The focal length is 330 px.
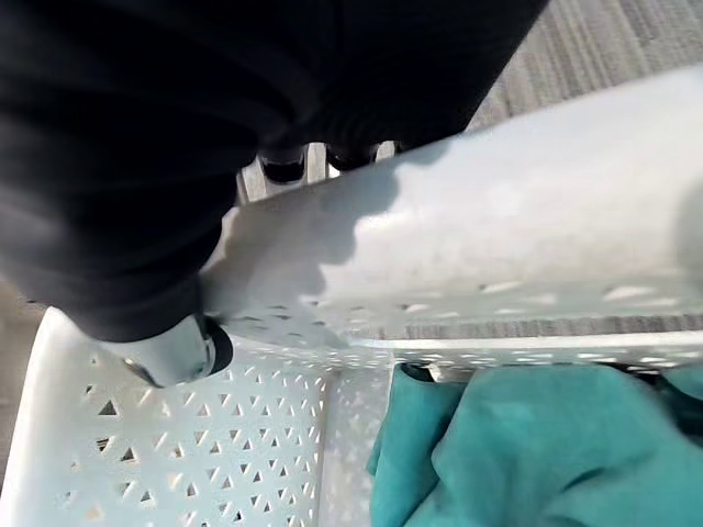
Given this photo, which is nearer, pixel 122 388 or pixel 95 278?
pixel 95 278

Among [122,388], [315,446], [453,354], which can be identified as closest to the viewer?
[122,388]

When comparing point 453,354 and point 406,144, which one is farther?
point 453,354

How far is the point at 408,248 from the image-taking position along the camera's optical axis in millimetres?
62

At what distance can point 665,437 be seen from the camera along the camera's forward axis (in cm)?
12.2

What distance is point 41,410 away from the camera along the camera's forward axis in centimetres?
8.3

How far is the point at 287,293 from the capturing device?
0.247 feet

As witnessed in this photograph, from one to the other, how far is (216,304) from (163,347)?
17 millimetres

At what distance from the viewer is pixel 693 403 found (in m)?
0.134

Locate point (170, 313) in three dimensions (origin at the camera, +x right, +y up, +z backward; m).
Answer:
(-0.035, -0.008, -0.067)

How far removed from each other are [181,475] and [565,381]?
164 millimetres

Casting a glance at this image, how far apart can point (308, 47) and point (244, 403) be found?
16.1 cm

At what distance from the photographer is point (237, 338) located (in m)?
0.151

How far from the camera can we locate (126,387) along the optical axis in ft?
0.338

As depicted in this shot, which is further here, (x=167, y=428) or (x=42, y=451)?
(x=167, y=428)

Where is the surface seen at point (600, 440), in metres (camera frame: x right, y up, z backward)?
(0.104, -0.067, -0.132)

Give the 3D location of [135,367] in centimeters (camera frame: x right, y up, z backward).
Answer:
(-4.6, -2.1, -7.5)

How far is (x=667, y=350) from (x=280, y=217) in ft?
0.467

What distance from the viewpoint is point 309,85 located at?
5.0 centimetres

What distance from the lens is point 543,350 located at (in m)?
0.141

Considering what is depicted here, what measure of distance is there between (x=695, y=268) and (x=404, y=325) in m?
0.057

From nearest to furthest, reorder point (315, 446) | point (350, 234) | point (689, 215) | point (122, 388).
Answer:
point (689, 215) < point (350, 234) < point (122, 388) < point (315, 446)

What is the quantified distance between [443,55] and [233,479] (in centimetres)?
17.8
